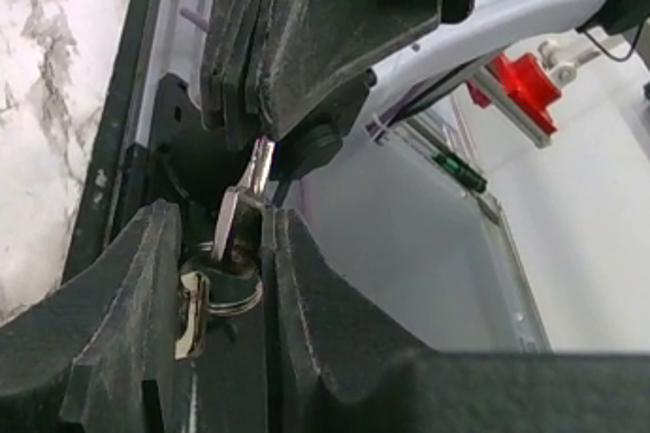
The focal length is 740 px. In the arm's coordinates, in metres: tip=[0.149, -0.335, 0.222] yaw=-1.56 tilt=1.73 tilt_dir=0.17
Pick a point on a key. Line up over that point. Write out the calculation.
Key: at (240, 209)
Spot straight below the gripper: (221, 226)
Offset right in the image ≈ -0.006 m, ignoring height (the point only appears right of the landing spot because of the viewpoint)
Offset up in the image ≈ -0.008 m, ignoring height (the point only appears above the landing spot because of the viewpoint)
Image right, in the arm's axes = (cos(yaw), sin(yaw)) = (cos(-1.56), sin(-1.56)) = (0.011, -1.000)
Image up, in the arm's axes = (-sin(yaw), cos(yaw)) = (1.000, 0.011)
Move = offset right × image right + offset up × image up = -0.006 × (0.011, -1.000) + (-0.008) × (1.000, 0.011) = (-0.008, 0.006) m
New position = tip + move = (0.149, -0.335) + (-0.008, 0.006) = (0.141, -0.329) m
Length of the move = √((-0.008)² + 0.006²) = 0.010 m
Lined up already (within 0.02 m)? 0.010 < 0.02, so yes
